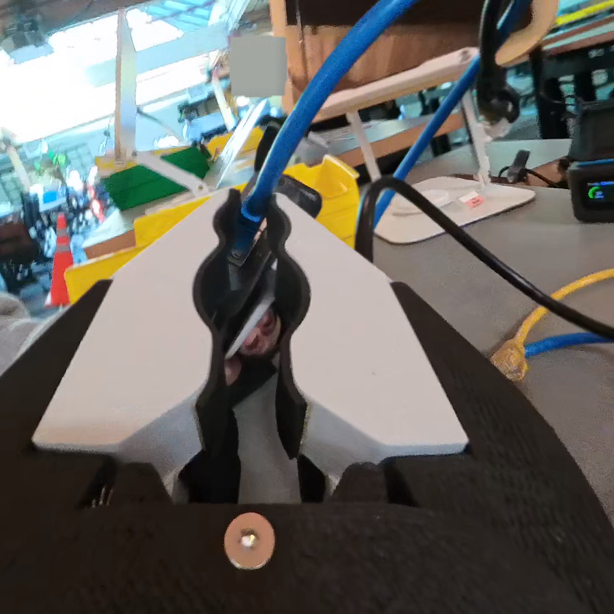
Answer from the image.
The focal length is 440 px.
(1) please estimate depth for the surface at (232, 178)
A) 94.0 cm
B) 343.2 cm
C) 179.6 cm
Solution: A
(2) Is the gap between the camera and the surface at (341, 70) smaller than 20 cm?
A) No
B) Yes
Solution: B
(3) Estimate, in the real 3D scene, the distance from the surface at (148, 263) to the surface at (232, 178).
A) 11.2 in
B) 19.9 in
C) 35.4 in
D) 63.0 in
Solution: C
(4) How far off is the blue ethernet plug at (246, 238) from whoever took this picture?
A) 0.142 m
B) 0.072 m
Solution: A
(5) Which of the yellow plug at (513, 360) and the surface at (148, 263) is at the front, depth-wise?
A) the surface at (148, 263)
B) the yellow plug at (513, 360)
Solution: A
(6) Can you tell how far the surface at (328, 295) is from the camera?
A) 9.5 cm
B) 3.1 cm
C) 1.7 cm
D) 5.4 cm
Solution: A
